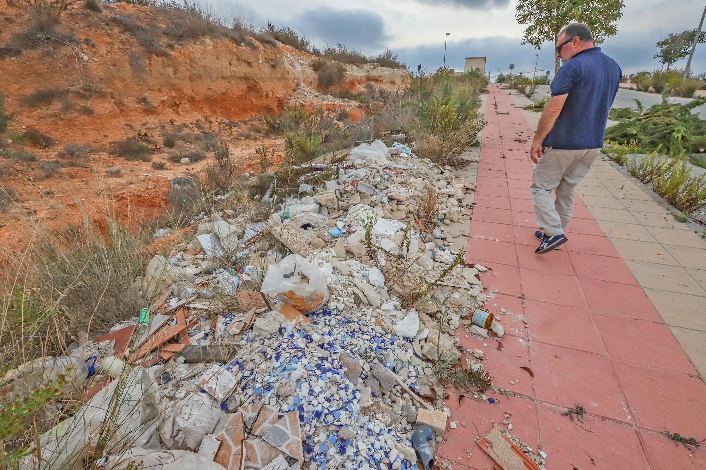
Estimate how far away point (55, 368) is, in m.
1.42
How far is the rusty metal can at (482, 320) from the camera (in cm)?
215.6
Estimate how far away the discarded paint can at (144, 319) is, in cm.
194.4
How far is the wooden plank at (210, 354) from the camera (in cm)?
169.1
